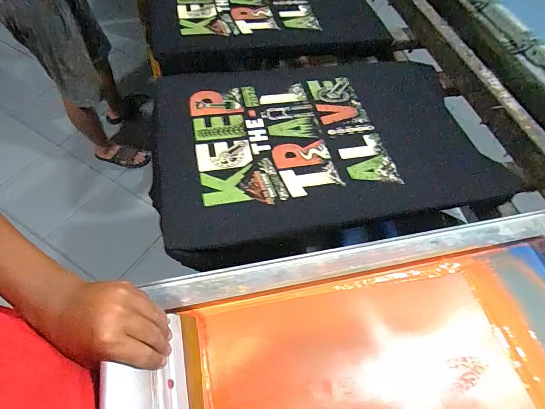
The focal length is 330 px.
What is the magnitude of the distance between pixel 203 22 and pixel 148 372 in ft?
2.483

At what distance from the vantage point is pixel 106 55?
4.153 ft

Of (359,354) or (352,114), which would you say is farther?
(352,114)

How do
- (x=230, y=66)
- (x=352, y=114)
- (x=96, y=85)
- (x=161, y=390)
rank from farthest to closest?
(x=96, y=85)
(x=230, y=66)
(x=352, y=114)
(x=161, y=390)

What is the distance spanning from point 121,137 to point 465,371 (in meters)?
1.675

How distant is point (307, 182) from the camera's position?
0.565 m

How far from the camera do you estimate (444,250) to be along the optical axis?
1.592 feet

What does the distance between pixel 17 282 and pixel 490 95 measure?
85.0cm

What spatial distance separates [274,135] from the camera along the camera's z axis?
24.49 inches

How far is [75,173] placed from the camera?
1.648 m

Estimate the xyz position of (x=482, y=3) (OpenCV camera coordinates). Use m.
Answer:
(0.540, -0.517, 0.838)

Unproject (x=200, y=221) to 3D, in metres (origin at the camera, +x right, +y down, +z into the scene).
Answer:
(-0.111, 0.026, 0.507)

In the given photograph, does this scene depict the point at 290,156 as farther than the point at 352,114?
No

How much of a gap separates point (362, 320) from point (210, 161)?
0.353m

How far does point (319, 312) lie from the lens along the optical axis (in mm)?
452

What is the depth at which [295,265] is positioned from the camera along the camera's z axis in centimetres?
45.4

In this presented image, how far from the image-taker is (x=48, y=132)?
166.5 centimetres

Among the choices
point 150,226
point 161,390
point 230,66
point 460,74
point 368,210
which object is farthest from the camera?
point 150,226

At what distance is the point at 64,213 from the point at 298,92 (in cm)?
147.5

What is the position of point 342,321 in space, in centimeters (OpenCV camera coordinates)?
(9.7, 16.1, 44.7)

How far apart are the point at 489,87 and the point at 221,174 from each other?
1.940ft

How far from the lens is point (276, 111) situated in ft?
2.137

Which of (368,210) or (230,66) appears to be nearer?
(368,210)
